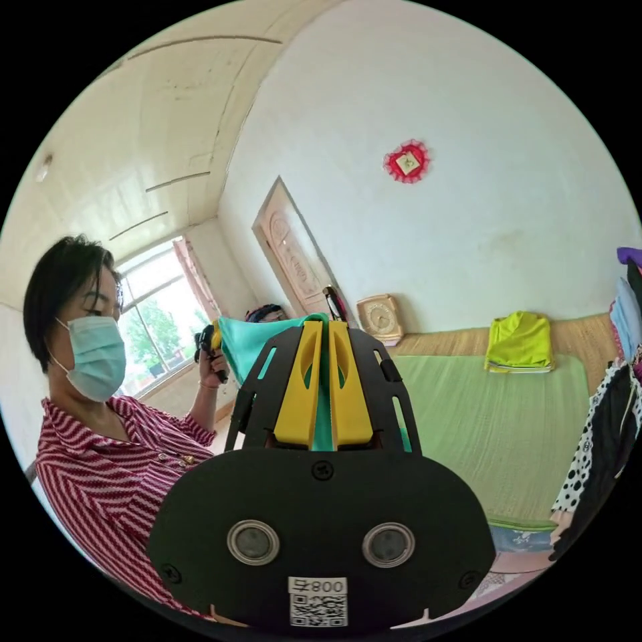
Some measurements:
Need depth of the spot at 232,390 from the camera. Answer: 9.6 feet.
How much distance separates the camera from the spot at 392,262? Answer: 3.7 feet.
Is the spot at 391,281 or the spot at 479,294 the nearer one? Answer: The spot at 479,294.
